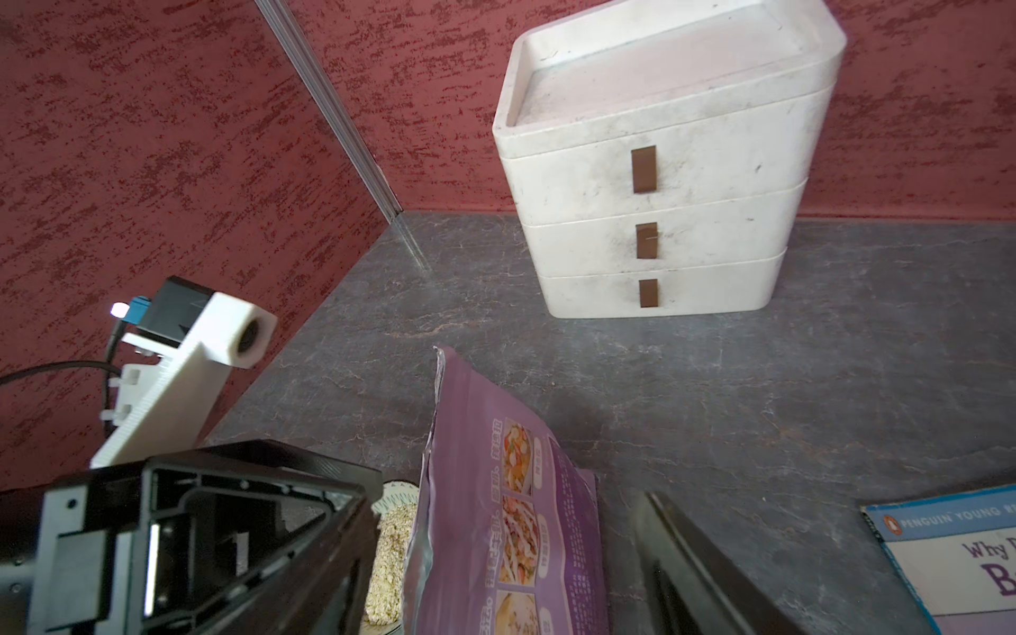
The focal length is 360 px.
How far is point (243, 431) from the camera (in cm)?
56.3
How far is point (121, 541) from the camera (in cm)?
12.7
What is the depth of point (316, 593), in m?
0.064
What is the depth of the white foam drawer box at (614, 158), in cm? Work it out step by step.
Physical span ≈ 26.4 cm
Opposite edges: (500, 158), (810, 158)
Apparent span = 810 - 500 = 310 px
Distance from the camera = focal length × physical span / apparent span = 360 × 26.4 / 310 = 30.7 cm
